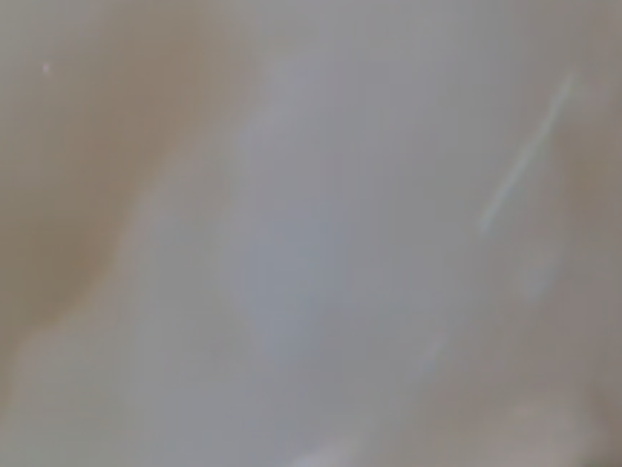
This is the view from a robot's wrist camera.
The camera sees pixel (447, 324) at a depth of 26 cm.
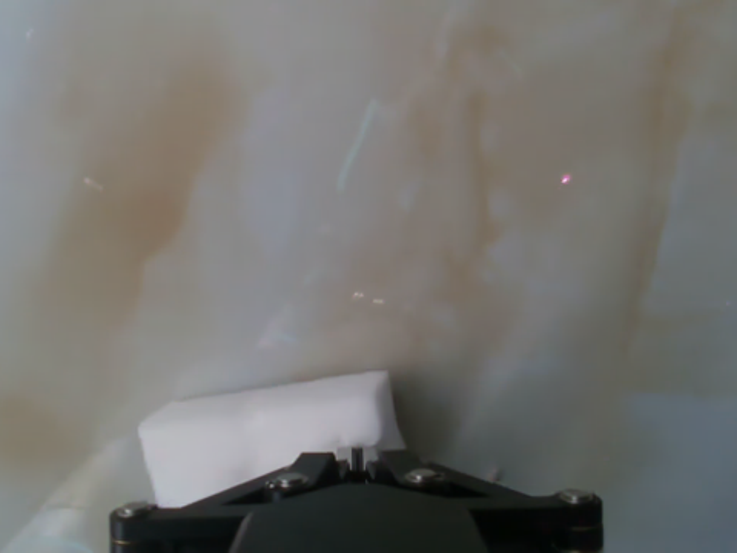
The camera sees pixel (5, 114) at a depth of 27 cm.
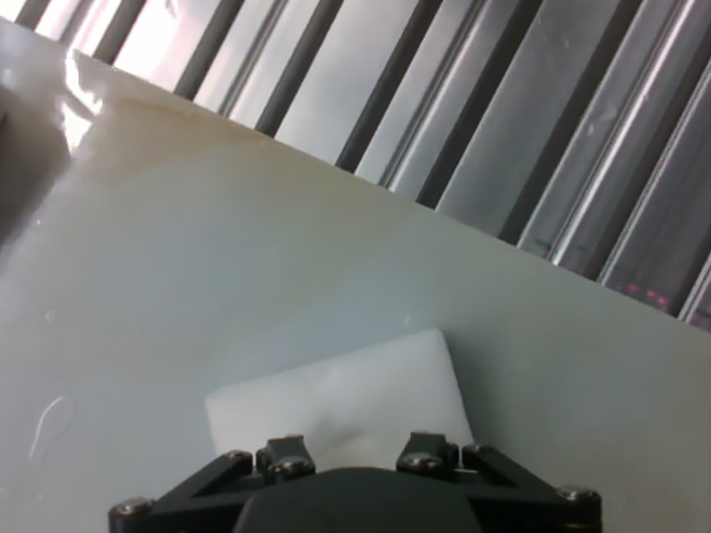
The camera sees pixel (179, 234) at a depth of 30 cm.
